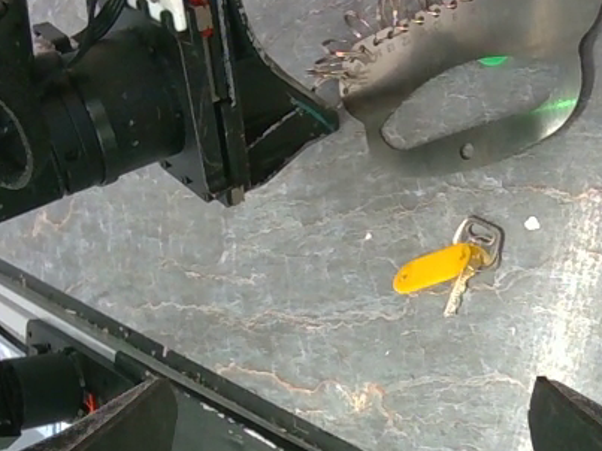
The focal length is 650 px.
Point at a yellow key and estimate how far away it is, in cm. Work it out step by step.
Pixel: (438, 266)
Edge pixels: (394, 284), (485, 250)
Apparent span = √((485 - 394)² + (284 - 250)²) = 97 px
Real span ≈ 5.2 cm
Depth = focal length × real span / apparent span = 650 × 5.2 / 97 = 34.8 cm
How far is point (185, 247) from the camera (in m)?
0.474
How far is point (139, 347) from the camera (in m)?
0.527
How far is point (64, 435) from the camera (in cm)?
10.9
